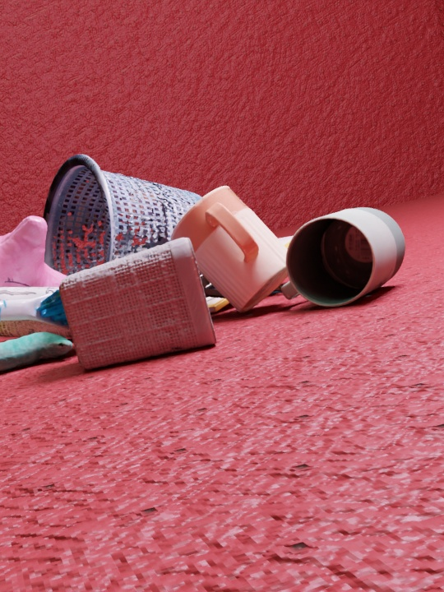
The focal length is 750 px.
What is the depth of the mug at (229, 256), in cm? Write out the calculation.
Opposite edges: (193, 207), (274, 290)
Actual size: about 11.7 cm
Size in the image = sqrt((274 - 193)^2 + (290 - 207)^2) = 116 px
Depth = focal length * actual size / size in the image = 750 * 11.7 / 116 = 75.6 cm
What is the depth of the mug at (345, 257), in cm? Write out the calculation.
Opposite edges: (286, 256), (404, 256)
Actual size: about 11.3 cm
Size in the image = 404 - 286 = 118 px
Depth = focal length * actual size / size in the image = 750 * 11.3 / 118 = 71.8 cm
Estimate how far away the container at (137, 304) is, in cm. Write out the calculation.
Opposite edges: (68, 324), (203, 287)
Actual size: about 12.0 cm
Size in the image = sqrt((203 - 68)^2 + (324 - 287)^2) = 140 px
Depth = focal length * actual size / size in the image = 750 * 12.0 / 140 = 64.3 cm
